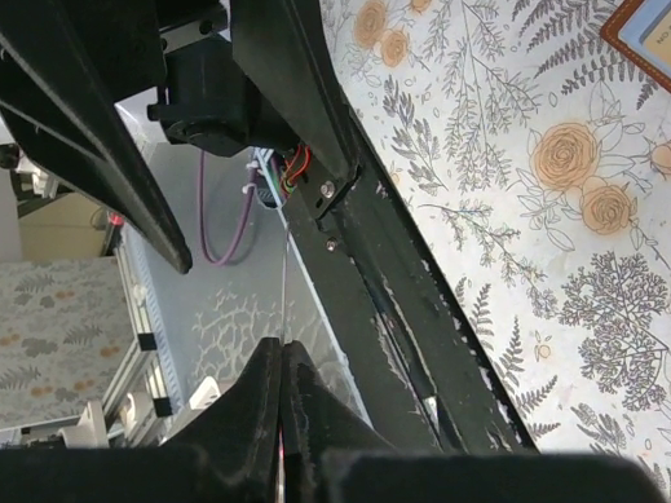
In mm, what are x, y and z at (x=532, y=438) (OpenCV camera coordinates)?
(121, 117, 353)

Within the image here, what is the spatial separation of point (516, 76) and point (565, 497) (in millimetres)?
372

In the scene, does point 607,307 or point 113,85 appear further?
point 607,307

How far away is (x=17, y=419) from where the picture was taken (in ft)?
6.117

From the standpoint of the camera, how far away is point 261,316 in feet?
1.952

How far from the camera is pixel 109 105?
0.146 meters

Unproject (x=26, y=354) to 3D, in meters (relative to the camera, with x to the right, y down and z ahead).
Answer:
(-1.168, 0.390, 1.999)

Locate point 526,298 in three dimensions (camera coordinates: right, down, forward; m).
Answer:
(0.118, 0.029, 0.359)

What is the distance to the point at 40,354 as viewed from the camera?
2.022m

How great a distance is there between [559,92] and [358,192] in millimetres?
181

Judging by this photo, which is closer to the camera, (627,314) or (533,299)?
(627,314)

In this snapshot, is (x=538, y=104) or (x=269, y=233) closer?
(x=538, y=104)

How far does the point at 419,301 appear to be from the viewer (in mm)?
426

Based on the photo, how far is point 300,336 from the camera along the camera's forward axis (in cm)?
53.9

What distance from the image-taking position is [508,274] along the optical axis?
369 millimetres

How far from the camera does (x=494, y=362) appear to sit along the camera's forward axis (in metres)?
0.375

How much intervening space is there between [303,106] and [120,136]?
6.4cm

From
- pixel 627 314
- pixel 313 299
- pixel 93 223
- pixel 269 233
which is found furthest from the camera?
pixel 93 223

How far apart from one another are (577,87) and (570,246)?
0.300 ft

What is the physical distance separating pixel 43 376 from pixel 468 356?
6.646ft

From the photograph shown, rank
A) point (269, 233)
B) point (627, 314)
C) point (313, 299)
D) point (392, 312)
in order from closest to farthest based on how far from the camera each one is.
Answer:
point (627, 314) → point (392, 312) → point (313, 299) → point (269, 233)

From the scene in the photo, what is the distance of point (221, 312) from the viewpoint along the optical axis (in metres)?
0.666

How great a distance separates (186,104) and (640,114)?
30.2 centimetres
